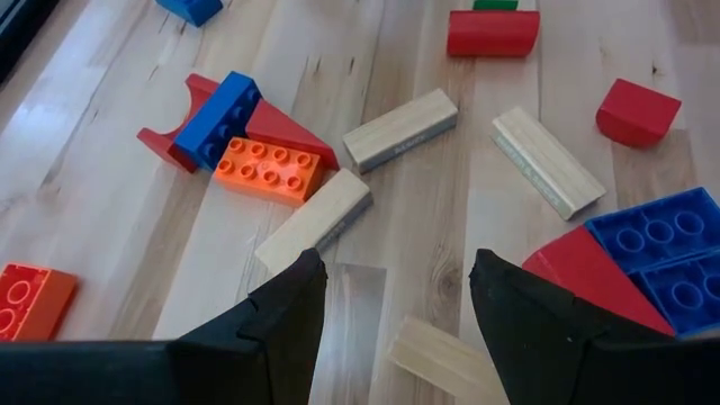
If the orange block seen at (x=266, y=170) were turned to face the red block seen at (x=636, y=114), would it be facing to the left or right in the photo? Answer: Right
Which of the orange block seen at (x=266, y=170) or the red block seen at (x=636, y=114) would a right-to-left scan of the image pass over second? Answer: The orange block
